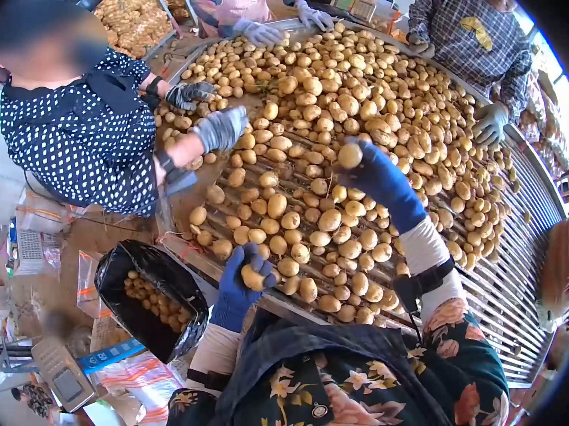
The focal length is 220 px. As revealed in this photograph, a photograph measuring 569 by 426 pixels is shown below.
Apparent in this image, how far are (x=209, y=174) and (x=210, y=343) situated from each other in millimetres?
397

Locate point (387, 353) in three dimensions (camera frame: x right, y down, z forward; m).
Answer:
(0.128, 0.163, 0.197)

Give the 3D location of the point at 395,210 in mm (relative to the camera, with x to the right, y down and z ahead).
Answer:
(189, -5, 335)

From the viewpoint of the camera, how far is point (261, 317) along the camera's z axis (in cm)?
52.9

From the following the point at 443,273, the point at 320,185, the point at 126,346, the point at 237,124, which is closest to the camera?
the point at 443,273

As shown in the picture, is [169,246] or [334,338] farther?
[169,246]

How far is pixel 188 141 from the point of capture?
0.382 metres

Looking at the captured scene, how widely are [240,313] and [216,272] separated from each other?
0.337ft

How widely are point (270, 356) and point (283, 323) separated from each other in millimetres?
247

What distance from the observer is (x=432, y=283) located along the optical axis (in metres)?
0.284

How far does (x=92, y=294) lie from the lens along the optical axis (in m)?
0.728

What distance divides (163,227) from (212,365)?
0.327 meters

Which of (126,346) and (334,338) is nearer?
(334,338)

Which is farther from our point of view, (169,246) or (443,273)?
(169,246)

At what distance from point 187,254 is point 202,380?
0.268 m

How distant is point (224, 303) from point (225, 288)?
0.029 metres

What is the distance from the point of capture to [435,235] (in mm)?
293

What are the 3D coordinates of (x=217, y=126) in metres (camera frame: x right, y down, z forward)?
(-0.130, -0.173, 0.394)

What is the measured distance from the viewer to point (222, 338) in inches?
12.83

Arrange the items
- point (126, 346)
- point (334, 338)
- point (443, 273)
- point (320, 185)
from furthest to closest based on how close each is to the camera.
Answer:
1. point (126, 346)
2. point (320, 185)
3. point (443, 273)
4. point (334, 338)

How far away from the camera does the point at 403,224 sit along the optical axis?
0.332 m

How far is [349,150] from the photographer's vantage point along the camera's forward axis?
0.346m

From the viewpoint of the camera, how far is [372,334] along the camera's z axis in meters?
0.250
